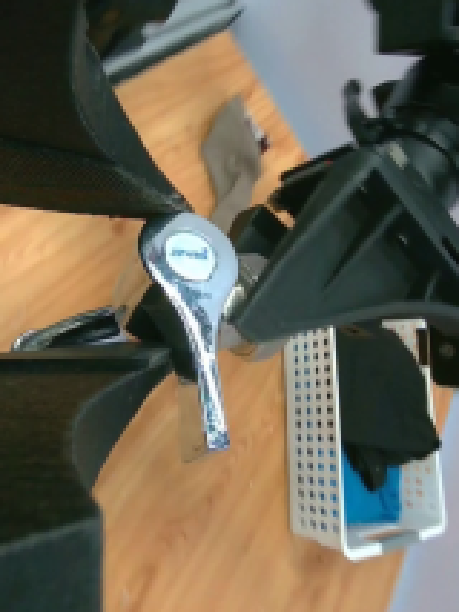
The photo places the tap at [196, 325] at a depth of 12.1 cm.
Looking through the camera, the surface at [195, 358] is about 12.0 cm away.
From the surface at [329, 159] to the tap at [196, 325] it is 11.6 cm.
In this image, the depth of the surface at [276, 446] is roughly 54.1 cm.
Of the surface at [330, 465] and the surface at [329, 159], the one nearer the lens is the surface at [329, 159].
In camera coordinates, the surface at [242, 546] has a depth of 48.3 cm.
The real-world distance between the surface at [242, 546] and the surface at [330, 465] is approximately 12.4 cm.
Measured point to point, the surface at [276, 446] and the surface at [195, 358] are 45.1 cm apart.
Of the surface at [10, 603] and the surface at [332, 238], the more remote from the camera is the surface at [332, 238].
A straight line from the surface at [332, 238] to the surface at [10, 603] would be 16.3 cm long.
